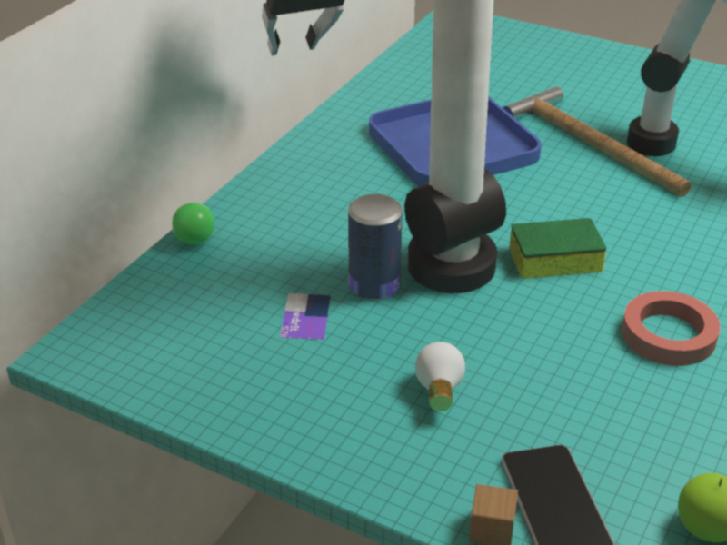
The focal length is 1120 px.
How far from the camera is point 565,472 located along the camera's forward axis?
1.167 meters

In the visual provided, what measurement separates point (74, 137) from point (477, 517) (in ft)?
2.270

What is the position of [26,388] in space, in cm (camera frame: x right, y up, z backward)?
(-39.4, -13.6, -131.2)

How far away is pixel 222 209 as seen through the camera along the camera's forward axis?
1573mm

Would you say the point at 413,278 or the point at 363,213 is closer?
the point at 363,213

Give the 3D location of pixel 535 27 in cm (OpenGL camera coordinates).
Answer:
(31.5, 44.9, -205.3)

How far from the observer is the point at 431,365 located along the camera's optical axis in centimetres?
124.2

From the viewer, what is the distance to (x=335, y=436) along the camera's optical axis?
1.219m

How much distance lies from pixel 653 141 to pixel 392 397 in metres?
0.660

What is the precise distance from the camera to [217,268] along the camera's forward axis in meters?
1.463

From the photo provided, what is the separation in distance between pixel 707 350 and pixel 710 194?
1.211ft

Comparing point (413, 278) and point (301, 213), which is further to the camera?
point (301, 213)

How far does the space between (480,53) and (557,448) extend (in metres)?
0.444

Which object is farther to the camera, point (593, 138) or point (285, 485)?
point (593, 138)

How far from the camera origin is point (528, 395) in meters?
1.272

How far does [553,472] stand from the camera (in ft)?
3.827

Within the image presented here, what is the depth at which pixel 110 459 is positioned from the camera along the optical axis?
168.1cm
